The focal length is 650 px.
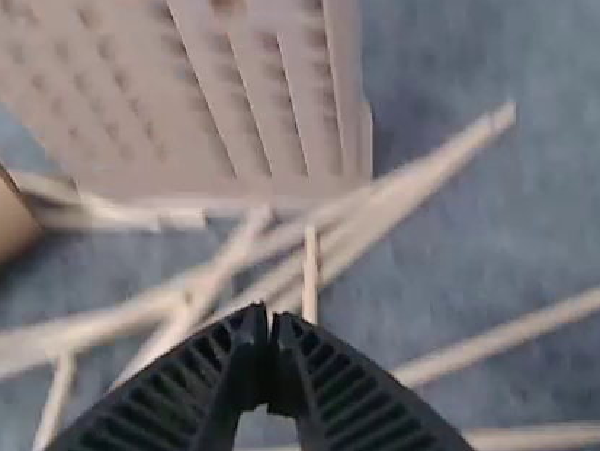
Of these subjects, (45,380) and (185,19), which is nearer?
(185,19)

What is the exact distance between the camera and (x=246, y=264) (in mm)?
299

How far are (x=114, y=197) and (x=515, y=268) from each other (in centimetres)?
19.0

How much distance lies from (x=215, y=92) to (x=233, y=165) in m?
0.053

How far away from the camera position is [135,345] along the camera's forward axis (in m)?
0.290

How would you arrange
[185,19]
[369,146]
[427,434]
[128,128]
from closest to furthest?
[427,434]
[185,19]
[128,128]
[369,146]

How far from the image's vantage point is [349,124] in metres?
0.262

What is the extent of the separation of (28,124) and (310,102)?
11.7 cm

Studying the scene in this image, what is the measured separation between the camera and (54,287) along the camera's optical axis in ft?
1.016

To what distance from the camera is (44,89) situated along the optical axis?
0.809 feet

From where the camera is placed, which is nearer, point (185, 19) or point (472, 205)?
point (185, 19)

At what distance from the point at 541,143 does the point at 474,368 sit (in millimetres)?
118

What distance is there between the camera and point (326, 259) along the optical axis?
0.293 meters

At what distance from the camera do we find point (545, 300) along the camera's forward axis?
271mm

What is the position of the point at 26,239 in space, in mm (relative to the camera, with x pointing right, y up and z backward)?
(-129, -6, -313)

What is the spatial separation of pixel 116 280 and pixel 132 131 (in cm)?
7.6

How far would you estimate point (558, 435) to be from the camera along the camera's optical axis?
0.802 feet

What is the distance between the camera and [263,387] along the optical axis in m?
0.127

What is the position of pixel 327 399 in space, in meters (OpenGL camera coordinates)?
(0.004, -0.027, -0.103)

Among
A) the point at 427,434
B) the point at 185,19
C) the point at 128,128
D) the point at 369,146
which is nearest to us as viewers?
the point at 427,434

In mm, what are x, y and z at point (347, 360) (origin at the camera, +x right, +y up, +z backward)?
(8, -22, -110)

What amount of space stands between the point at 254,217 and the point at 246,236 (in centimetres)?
1.1
